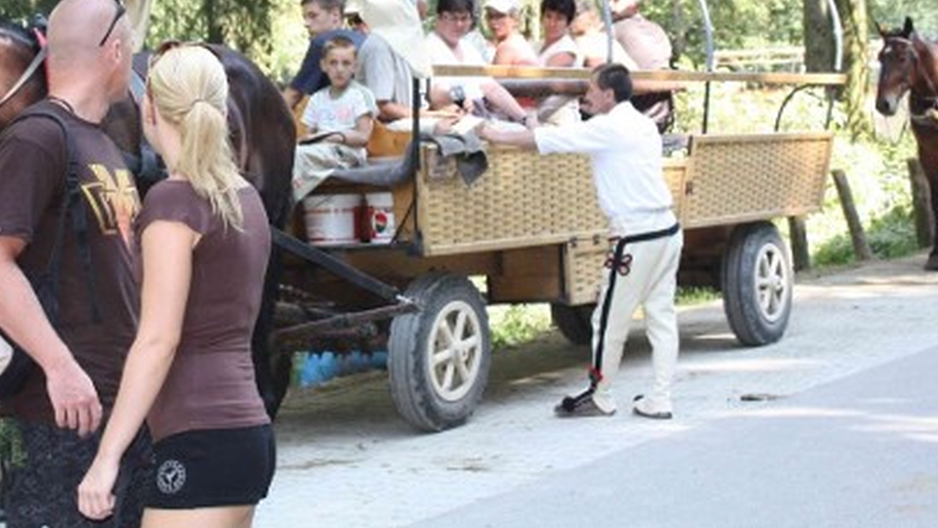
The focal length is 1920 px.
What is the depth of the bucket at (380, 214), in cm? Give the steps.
Edges: (378, 191), (381, 244)
True span ~ 28.1 cm
Span in pixels = sqrt((381 - 378)**2 + (244 - 191)**2) = 53 px
Distance = focal length * true span / span in pixels = 1920 * 28.1 / 53 = 1018.0 cm
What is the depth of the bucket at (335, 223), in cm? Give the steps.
Edges: (302, 219), (360, 219)
True span ~ 31.0 cm
Span in pixels = 360 - 302 = 58 px
Distance = focal length * true span / span in pixels = 1920 * 31.0 / 58 = 1026.2 cm
